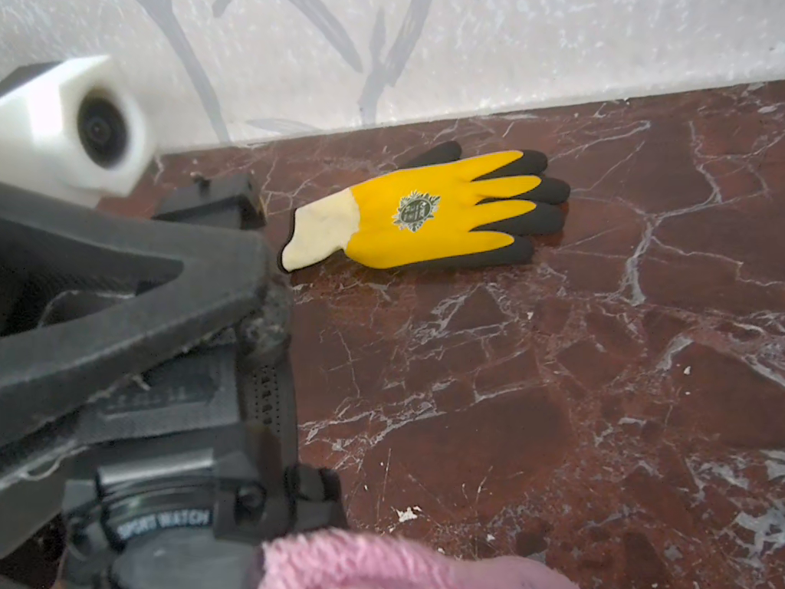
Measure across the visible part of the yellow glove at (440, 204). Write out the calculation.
Actual span ~ 23.4 cm
Opposite edges: (298, 208), (564, 202)
Span in the image = sqrt((564 - 298)**2 + (208 - 202)**2) = 266 px
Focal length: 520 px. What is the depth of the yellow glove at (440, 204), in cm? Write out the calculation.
Depth = focal length * actual span / span in the image = 520 * 23.4 / 266 = 45.7 cm
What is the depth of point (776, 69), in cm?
44.0
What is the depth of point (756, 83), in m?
0.438
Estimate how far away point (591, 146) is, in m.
0.457
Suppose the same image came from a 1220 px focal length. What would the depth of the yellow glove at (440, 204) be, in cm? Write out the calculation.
Depth = focal length * actual span / span in the image = 1220 * 23.4 / 266 = 107.3 cm
